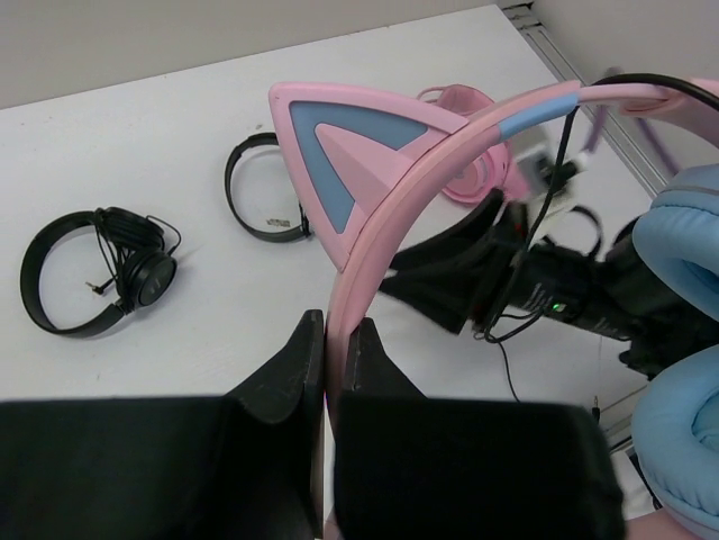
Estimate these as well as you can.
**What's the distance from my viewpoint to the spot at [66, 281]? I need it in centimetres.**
52.2 cm

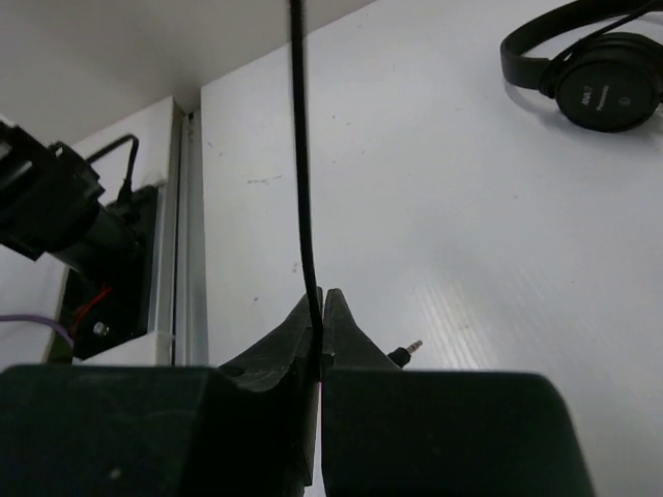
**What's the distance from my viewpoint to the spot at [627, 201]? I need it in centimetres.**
26.9 cm

